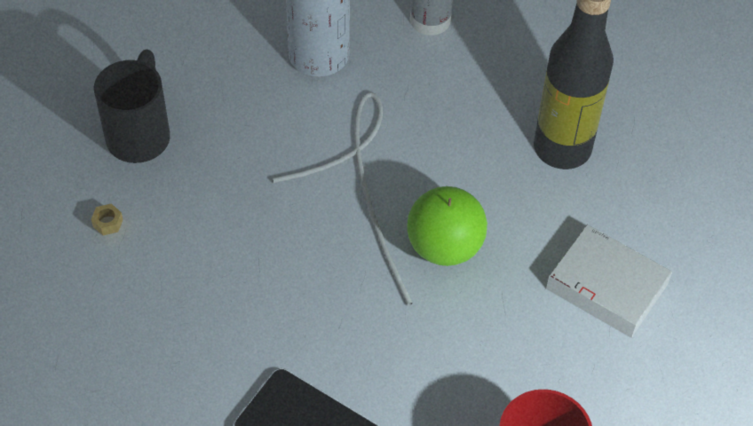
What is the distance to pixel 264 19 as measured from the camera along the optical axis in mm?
1554

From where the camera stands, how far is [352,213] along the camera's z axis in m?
1.42

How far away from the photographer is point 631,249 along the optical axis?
136.7 centimetres

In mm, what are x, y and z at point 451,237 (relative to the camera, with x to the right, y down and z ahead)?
(69, 23, 1331)

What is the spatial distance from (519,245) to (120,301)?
385 millimetres

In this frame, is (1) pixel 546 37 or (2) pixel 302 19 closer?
(2) pixel 302 19

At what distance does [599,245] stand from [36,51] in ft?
2.05

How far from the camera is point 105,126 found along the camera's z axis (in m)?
1.41

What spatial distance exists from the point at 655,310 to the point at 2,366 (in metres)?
0.61

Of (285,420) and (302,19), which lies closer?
(285,420)

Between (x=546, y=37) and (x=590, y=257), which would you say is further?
(x=546, y=37)

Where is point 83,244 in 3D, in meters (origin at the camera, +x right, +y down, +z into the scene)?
(-0.282, 0.030, 1.389)

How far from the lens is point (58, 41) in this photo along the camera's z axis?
1.53 meters

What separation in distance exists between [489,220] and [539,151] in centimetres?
9.5

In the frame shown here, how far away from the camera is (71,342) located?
1.33 metres

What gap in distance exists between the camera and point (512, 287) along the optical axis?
1.37 metres

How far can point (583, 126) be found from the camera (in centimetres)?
139.3
